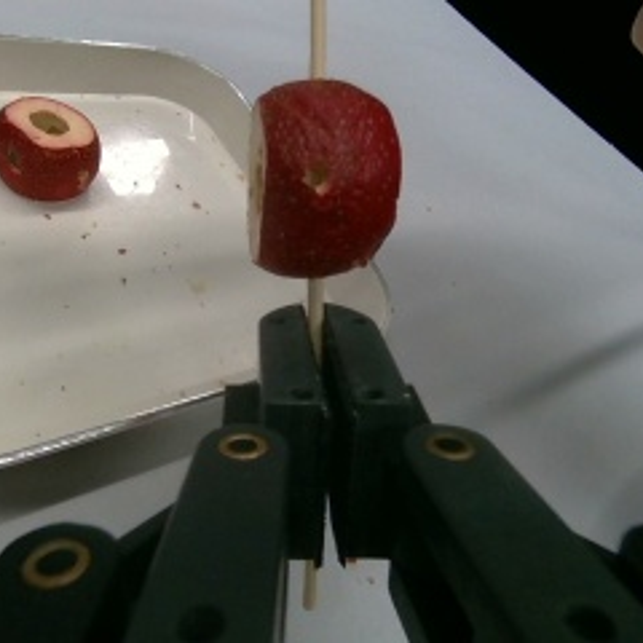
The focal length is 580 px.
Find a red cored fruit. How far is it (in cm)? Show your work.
Position in the image: (44, 146)
Edge pixels: (44, 97), (44, 199)
Apparent span = 199 - 97 = 102 px
Actual span: about 3.1 cm
Depth = focal length * actual span / apparent span = 580 * 3.1 / 102 = 17.6 cm
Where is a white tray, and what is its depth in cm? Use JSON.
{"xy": [12, 325], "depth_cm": 14.6}
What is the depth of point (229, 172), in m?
0.221
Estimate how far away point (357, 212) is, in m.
0.081
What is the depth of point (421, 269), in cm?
23.2
